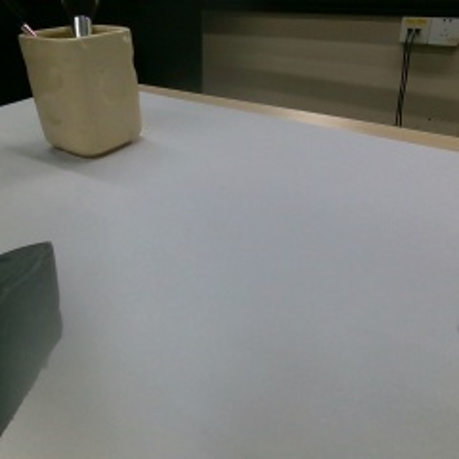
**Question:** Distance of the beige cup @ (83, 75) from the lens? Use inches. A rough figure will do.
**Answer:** about 14 in

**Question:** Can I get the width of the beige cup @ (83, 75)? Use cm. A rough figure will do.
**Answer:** about 9 cm

